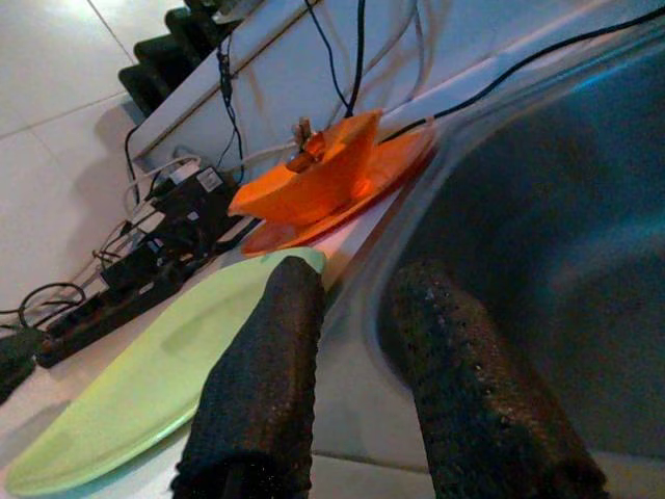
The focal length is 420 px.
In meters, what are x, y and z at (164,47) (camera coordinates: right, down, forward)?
(-0.308, -0.355, 0.747)

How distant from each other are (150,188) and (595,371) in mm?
832

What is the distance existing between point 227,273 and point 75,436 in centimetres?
17.3

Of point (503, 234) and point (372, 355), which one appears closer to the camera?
point (372, 355)

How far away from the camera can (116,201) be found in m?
0.848

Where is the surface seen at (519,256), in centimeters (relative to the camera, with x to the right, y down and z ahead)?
(16.6, 1.2, 36.9)

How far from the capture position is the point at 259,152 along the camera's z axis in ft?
2.275

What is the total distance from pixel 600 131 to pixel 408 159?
0.540 feet

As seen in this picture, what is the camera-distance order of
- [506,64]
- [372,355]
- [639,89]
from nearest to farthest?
[372,355]
[639,89]
[506,64]

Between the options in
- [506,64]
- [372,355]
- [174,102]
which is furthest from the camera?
[174,102]

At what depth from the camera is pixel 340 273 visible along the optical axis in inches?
11.06

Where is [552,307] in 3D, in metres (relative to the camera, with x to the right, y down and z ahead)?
(0.195, 0.058, 0.367)

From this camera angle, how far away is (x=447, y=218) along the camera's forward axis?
32.0 cm

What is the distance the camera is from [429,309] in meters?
0.078

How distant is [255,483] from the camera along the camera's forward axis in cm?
5.4

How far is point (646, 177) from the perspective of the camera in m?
0.355

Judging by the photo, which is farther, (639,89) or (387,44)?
(387,44)

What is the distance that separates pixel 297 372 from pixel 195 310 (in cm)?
34.4

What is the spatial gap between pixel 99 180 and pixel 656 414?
0.919 meters

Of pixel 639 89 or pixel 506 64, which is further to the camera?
pixel 506 64

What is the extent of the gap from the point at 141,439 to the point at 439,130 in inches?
15.40

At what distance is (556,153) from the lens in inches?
14.58

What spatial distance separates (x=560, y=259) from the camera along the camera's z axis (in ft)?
1.257
